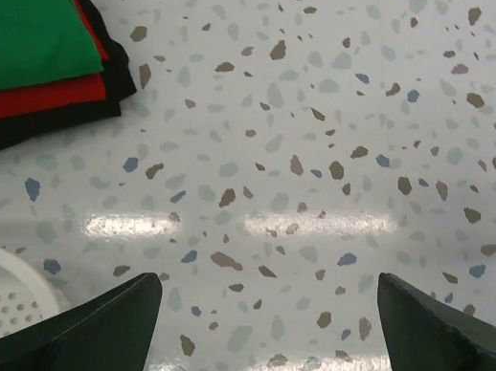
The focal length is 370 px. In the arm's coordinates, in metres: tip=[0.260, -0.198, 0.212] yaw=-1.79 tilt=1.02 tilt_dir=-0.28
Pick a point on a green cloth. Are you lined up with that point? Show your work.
Green cloth: at (33, 41)
Going straight down, the gripper lands at: (254, 286)
Gap right in the image ≈ -0.163 m
Gap up in the image ≈ 0.172 m
Image right, in the arm's axes = (cos(yaw), sin(yaw)) = (cos(-1.79), sin(-1.79)) = (-0.217, -0.976)
Image up, in the arm's axes = (-sin(yaw), cos(yaw)) = (0.976, -0.217)
Move = gap right · image right + gap up · image up = -0.163 · (-0.217, -0.976) + 0.172 · (0.976, -0.217) = (0.203, 0.122) m
Goal = tip + move = (0.260, -0.198) + (0.203, 0.122) = (0.463, -0.076) m
Length of the move = √(0.203² + 0.122²) = 0.237 m
Lined up (within 0.02 m)? 0.237 ≥ 0.02, so no
